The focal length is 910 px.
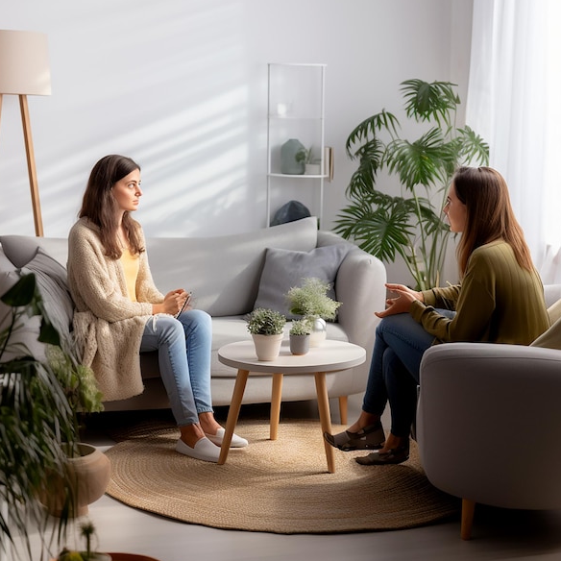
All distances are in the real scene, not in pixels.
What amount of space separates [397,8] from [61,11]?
6.71ft

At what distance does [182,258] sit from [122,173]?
821mm

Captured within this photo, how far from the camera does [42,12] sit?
5.13 metres

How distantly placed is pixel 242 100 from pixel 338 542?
3.38 m

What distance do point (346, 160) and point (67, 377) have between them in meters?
4.09

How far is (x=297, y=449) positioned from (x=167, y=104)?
2.58m

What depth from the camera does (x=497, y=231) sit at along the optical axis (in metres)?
2.97

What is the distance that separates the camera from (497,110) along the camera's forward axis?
16.5 feet

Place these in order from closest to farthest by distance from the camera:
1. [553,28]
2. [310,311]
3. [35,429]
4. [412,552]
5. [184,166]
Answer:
1. [35,429]
2. [412,552]
3. [310,311]
4. [553,28]
5. [184,166]

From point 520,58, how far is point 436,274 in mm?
1374

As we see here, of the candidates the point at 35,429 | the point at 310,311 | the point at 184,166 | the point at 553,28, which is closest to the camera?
the point at 35,429

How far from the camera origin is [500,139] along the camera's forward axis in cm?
498

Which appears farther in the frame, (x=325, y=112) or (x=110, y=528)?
(x=325, y=112)

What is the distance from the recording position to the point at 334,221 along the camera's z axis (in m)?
5.49

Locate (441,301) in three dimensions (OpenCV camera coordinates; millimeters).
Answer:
(611, 78, 3474)

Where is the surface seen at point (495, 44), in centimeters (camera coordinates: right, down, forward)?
(117, -129, 499)

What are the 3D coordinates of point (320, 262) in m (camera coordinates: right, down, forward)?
(0.19, -0.08, 4.30)

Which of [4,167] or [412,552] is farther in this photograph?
[4,167]

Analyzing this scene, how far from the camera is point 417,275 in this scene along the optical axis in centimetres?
531

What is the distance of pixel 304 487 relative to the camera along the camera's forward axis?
318cm

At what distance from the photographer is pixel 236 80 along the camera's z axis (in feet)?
18.0

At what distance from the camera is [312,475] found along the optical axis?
330 cm

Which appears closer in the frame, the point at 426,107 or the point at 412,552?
the point at 412,552
